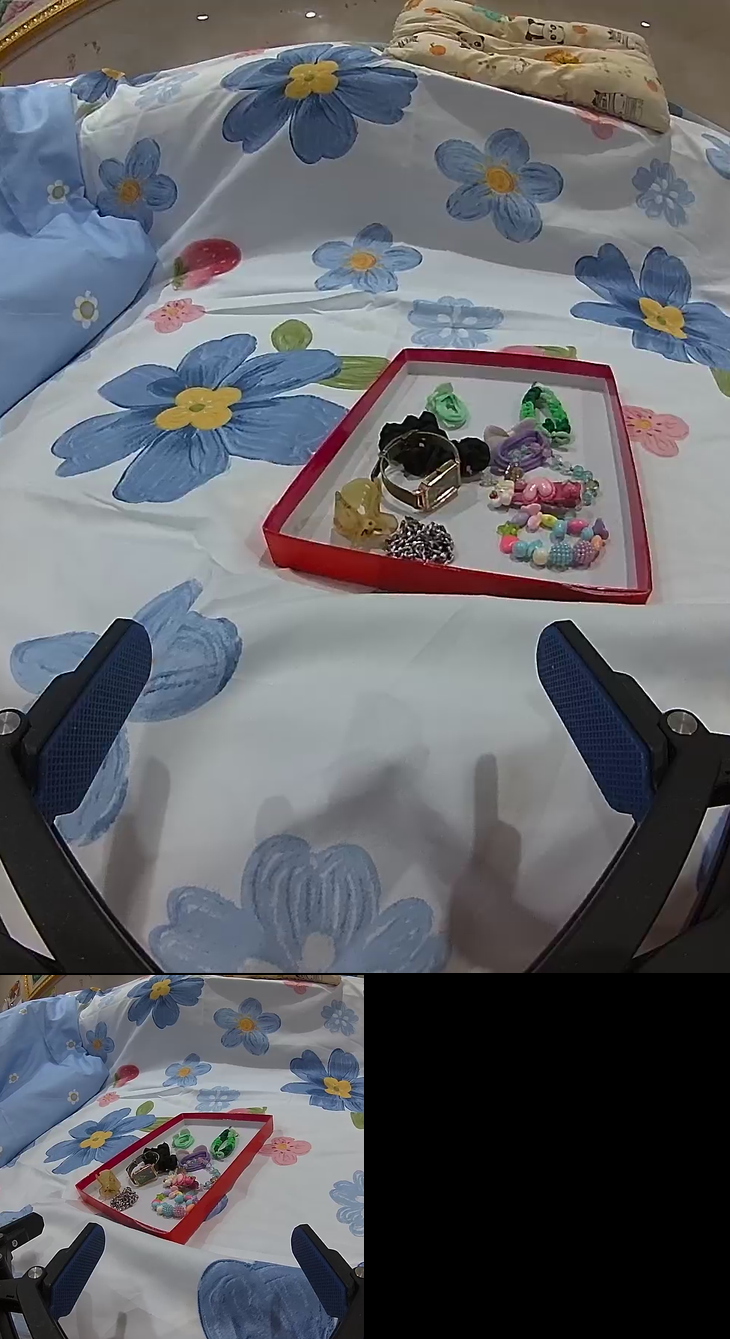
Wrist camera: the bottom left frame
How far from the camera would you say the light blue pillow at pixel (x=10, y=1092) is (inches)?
About 24.5 inches
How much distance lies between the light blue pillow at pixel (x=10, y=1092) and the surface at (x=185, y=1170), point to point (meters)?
About 0.751 meters
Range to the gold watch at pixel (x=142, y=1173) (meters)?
About 0.327 meters
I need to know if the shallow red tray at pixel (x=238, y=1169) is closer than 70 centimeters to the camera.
Yes
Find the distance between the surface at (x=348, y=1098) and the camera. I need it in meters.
About 0.400 meters
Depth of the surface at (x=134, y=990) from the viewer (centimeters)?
About 60.8 centimeters
